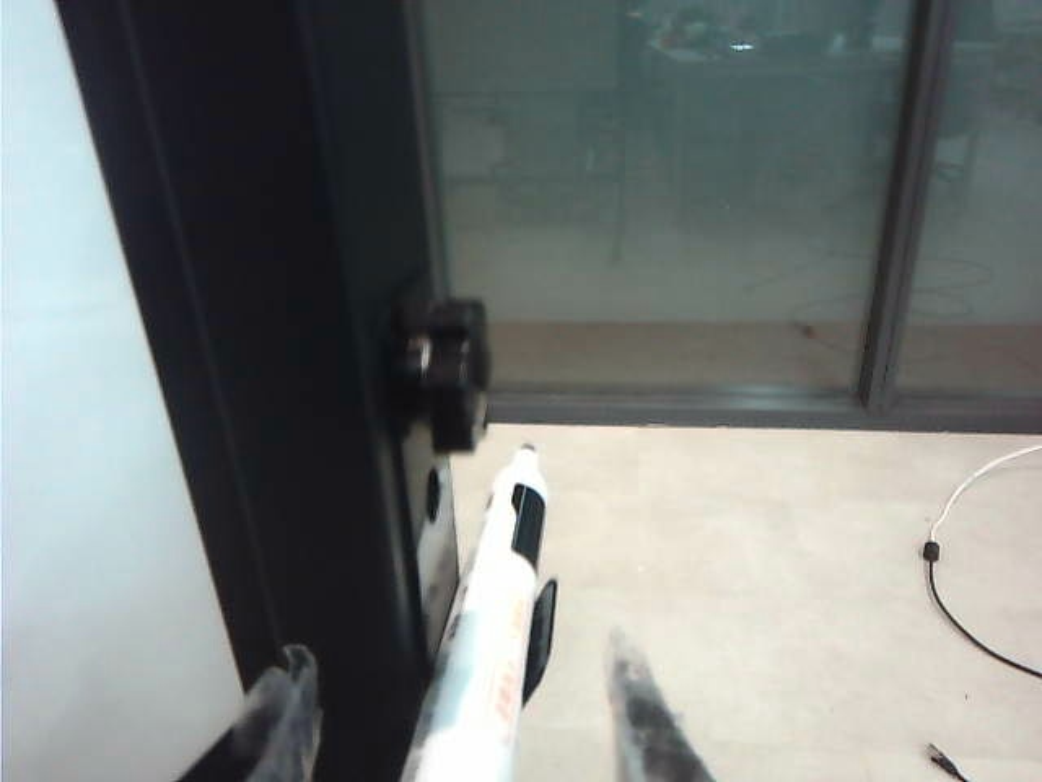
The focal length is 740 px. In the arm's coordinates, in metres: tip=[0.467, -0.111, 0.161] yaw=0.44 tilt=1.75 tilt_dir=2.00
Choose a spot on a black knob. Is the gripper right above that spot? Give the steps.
Black knob: pixel (443, 370)
Spot straight below the gripper: (467, 766)
Offset right in the image ≈ -0.002 m
Offset up in the image ≈ 0.019 m
Image right, in the arm's axes = (cos(yaw), sin(yaw)) = (cos(0.44), sin(0.44)) = (0.905, 0.426)
Image up, in the arm's axes = (-sin(yaw), cos(yaw)) = (-0.426, 0.905)
Move = offset right × image right + offset up × image up = -0.002 × (0.905, 0.426) + 0.019 × (-0.426, 0.905) = (-0.010, 0.016) m
New position = tip + move = (0.467, -0.111) + (-0.010, 0.016) = (0.457, -0.095) m
Length of the move = √((-0.010)² + 0.016²) = 0.019 m
Lined up (within 0.02 m)? 0.019 < 0.02, so yes
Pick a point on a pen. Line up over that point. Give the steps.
Pen: pixel (487, 645)
Spot straight below the gripper: (467, 766)
Offset right in the image ≈ 0.002 m
Offset up in the image ≈ 0.022 m
Image right, in the arm's axes = (cos(yaw), sin(yaw)) = (cos(0.44), sin(0.44)) = (0.905, 0.426)
Image up, in the arm's axes = (-sin(yaw), cos(yaw)) = (-0.426, 0.905)
Move = offset right × image right + offset up × image up = 0.002 × (0.905, 0.426) + 0.022 × (-0.426, 0.905) = (-0.008, 0.021) m
New position = tip + move = (0.467, -0.111) + (-0.008, 0.021) = (0.459, -0.090) m
Length of the move = √((-0.008)² + 0.021²) = 0.022 m
Lined up already (within 0.02 m)? 0.022 ≥ 0.02, so no
